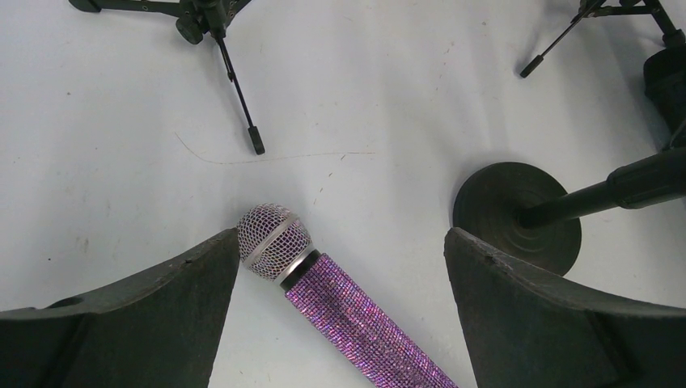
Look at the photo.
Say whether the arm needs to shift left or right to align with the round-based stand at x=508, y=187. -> right
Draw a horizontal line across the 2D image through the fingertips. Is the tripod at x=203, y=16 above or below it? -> above
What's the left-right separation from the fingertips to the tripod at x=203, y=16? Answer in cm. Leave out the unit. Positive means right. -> -11.1
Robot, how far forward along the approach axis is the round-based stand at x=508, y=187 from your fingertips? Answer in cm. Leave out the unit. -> 11.0
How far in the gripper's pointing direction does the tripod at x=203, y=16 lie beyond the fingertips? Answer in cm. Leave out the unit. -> 20.5
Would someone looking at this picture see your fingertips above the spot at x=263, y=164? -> no
